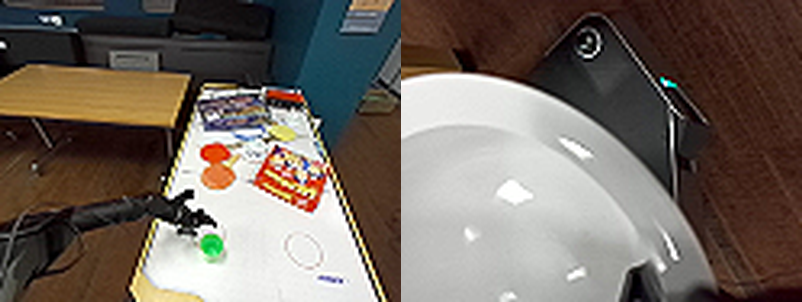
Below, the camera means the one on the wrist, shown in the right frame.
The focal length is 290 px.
Which one's further back, the white rounded shell at pixel <495, 201> or point <678, 100>?
point <678, 100>
How far away does point <588, 27> sit from the point where this was shot?
21.2 inches
Is point <739, 82> located more distant from the camera compared to point <402, 14>? Yes or no?
no
Give me the depth of point <774, 184>.
28.3 inches
What is the distance between the camera and point <428, 178>?
6.5 inches
Based on this photo, what's the distance between point <739, 82> and the white rounded shell at pixel <495, 201>?
27.2 inches
